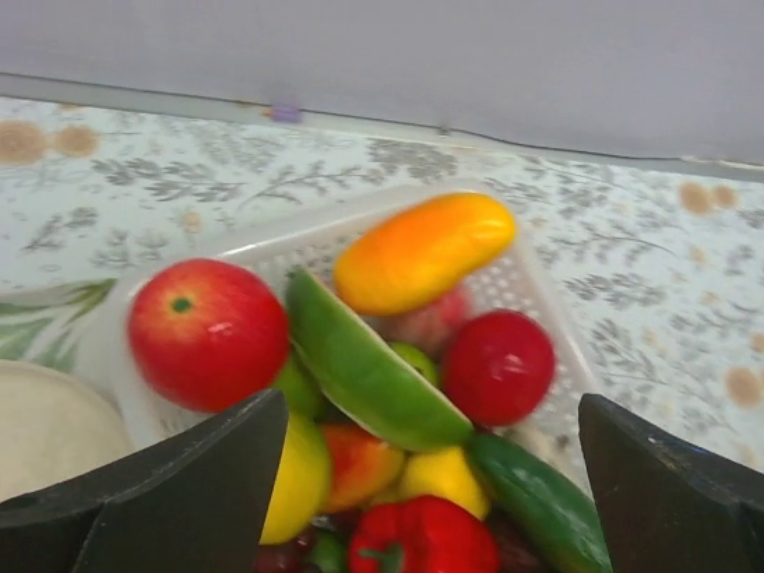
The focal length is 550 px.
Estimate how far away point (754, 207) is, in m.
0.592
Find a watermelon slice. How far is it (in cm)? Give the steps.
Position in the image: (365, 378)
Endpoints: (286, 304), (441, 447)
Apparent size = sqrt((441 - 286)^2 + (447 - 304)^2) = 211 px
True size: about 12.3 cm
Depth = focal length * true size / apparent size = 550 * 12.3 / 211 = 32.1 cm
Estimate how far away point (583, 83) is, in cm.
47.7
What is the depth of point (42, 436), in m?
0.340
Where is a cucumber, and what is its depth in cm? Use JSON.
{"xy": [556, 516], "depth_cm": 32.2}
